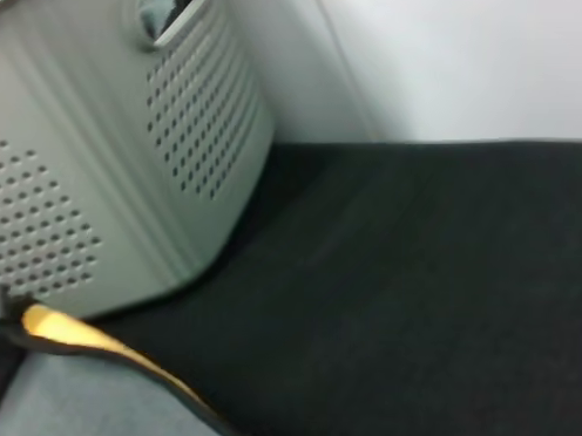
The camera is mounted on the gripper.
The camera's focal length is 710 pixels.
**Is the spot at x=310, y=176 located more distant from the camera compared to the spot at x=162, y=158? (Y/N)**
Y.

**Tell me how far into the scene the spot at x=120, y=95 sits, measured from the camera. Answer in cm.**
39.6 centimetres.

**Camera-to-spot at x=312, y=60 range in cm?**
58.3 centimetres.

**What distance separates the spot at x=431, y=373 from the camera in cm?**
32.5 centimetres.

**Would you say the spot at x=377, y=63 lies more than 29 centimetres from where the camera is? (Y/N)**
Y.

